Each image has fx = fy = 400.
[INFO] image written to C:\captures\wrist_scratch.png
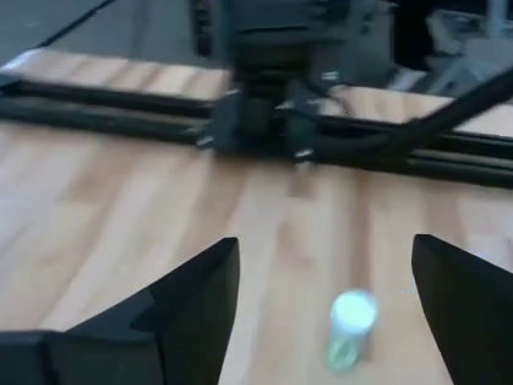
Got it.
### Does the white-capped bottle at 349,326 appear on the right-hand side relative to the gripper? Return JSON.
{"estimate": true}

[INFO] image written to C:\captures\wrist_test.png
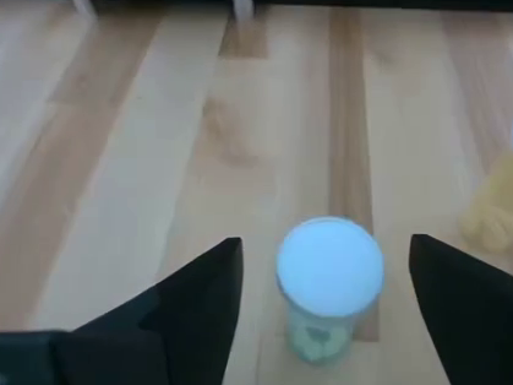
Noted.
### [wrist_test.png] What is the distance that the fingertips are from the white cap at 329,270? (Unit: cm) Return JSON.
{"estimate_cm": 1.3}

